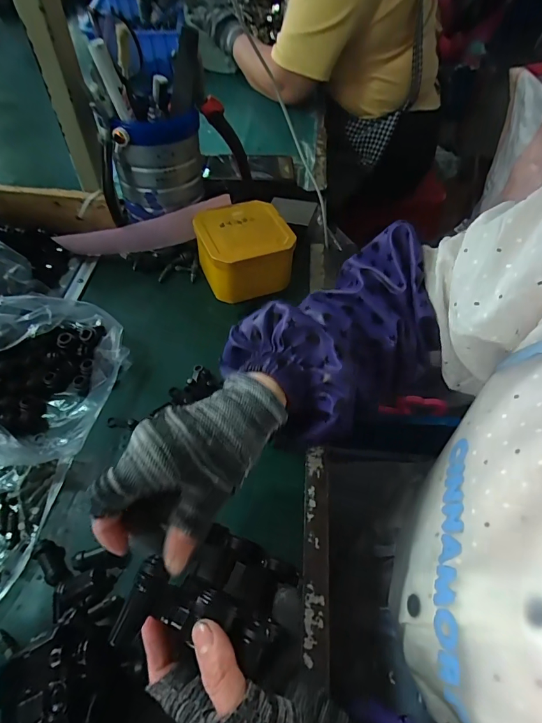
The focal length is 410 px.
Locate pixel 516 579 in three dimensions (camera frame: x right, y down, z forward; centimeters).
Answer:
(11.6, 10.3, 19.2)

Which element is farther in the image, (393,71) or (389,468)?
(393,71)

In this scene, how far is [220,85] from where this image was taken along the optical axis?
2.944ft

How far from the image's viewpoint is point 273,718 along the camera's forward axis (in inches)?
7.30

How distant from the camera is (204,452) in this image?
0.224 m

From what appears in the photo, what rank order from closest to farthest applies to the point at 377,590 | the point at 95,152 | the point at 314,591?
the point at 314,591 < the point at 377,590 < the point at 95,152

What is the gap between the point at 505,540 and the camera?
0.202 m

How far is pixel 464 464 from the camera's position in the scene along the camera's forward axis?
24.7cm

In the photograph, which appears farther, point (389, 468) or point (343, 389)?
point (389, 468)

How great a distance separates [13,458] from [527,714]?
351 millimetres

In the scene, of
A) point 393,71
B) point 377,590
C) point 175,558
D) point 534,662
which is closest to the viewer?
point 534,662

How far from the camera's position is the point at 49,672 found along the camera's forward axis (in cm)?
23.3

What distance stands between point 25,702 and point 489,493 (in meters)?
0.281

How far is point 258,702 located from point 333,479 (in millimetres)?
380

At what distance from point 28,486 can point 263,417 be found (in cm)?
22.3

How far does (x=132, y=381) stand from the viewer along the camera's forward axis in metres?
0.408

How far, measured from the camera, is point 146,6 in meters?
0.962

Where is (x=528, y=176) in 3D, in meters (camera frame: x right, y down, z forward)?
(0.484, -0.348, 0.766)

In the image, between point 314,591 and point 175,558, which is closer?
point 175,558

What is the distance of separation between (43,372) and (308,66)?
779mm

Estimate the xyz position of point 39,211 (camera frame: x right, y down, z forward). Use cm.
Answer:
(-28.7, -18.5, 50.4)

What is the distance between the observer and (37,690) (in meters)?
0.229

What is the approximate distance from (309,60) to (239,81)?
0.195m
